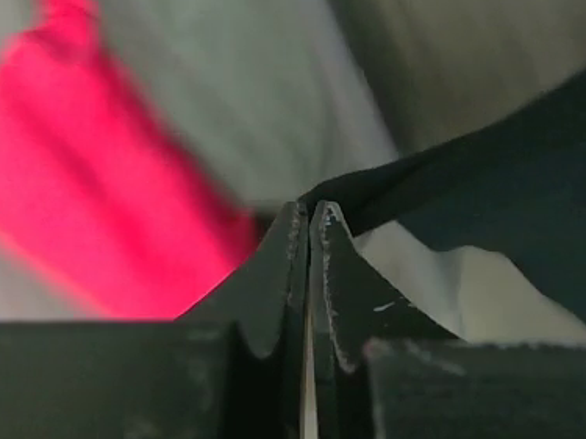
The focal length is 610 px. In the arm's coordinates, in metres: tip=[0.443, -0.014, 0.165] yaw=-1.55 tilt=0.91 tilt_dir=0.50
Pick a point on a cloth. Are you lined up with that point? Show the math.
Cloth: pixel (57, 161)
Where the gripper would land, going straight down: (475, 157)
Error right in the image ~ -0.212 m
Error up in the image ~ -0.010 m
Image right, in the arm's axes = (cos(yaw), sin(yaw)) = (cos(-1.55), sin(-1.55)) = (0.021, -1.000)
Image up, in the arm's axes = (-sin(yaw), cos(yaw)) = (1.000, 0.021)
Move = error right * image right + error up * image up = -0.212 * (0.021, -1.000) + (-0.010) * (1.000, 0.021) = (-0.014, 0.212) m
New position = tip + move = (0.443, -0.014) + (-0.014, 0.212) = (0.429, 0.198) m
Length of the move = sqrt((-0.014)**2 + 0.212**2) = 0.212 m
Lined up (within 0.02 m)? 0.212 >= 0.02, so no
